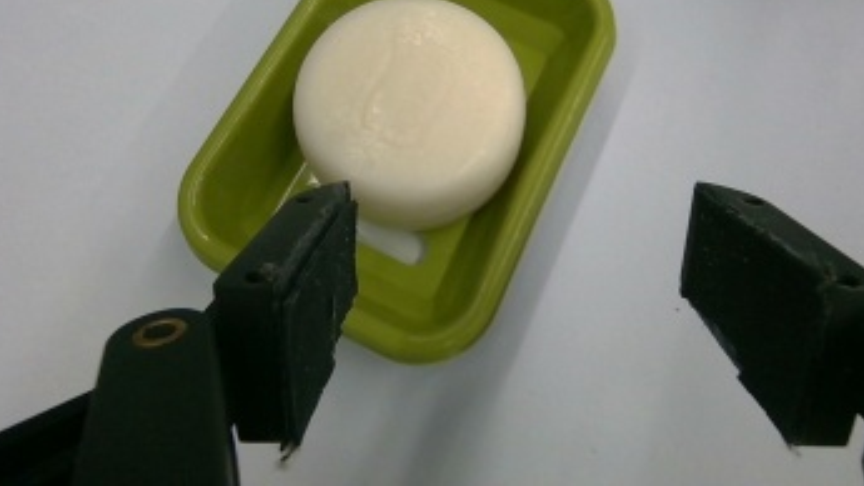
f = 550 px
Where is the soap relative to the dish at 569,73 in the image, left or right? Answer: left
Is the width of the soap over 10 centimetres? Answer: Nope
